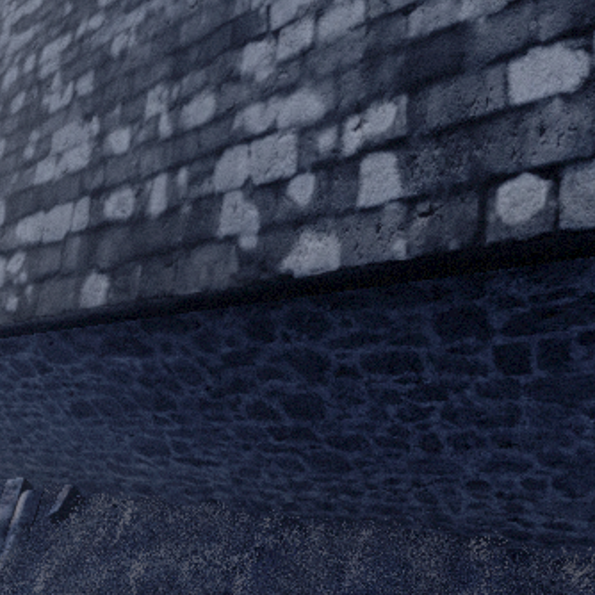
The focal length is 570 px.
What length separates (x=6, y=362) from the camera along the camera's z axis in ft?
20.2

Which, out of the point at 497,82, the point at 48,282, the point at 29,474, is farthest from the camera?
the point at 29,474

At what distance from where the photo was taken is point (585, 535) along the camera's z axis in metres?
3.56

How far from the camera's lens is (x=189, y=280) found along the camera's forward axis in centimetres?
385

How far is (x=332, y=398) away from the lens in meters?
4.04

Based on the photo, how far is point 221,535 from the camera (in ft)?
17.8

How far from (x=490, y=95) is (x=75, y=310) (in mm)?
3339

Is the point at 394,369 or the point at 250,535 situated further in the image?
the point at 250,535

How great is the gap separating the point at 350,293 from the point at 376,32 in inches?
57.4

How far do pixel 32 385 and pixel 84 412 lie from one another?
0.63 m

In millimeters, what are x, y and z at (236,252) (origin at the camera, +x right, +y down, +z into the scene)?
(-354, -258, 3645)

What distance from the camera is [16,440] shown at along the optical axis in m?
7.35

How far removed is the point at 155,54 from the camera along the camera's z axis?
471 cm

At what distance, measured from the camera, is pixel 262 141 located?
3.75m

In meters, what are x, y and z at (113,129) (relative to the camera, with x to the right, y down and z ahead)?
(-1.39, -1.27, 4.87)

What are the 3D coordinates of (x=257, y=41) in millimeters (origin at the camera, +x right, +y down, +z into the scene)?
(-225, -1632, 3997)

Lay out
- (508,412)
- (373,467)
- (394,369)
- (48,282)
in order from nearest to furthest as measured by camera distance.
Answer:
(508,412) → (394,369) → (373,467) → (48,282)

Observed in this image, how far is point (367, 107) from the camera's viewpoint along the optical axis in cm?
327

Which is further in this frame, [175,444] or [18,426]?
[18,426]

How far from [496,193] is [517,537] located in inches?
106

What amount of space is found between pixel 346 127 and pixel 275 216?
0.65 metres

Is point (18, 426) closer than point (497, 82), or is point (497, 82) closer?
point (497, 82)

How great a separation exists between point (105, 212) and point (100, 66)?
136 centimetres
